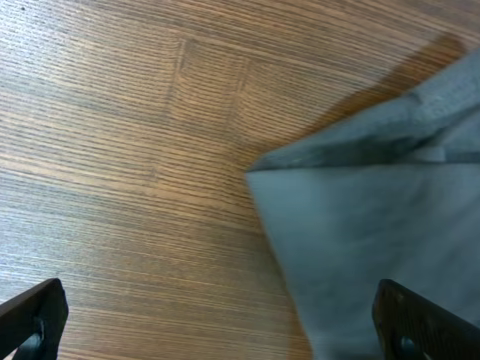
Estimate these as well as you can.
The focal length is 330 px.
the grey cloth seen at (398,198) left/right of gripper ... Right
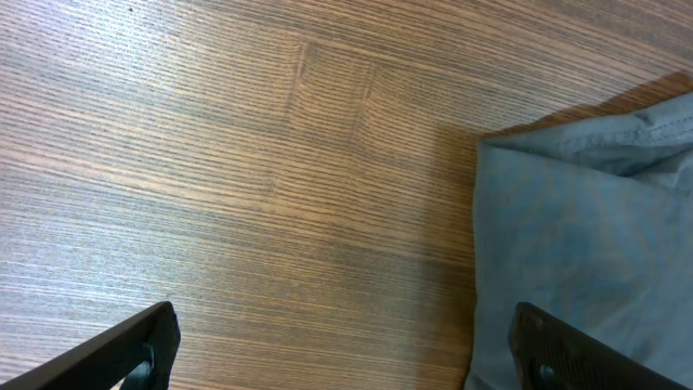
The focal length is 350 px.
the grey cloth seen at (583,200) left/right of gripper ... Right
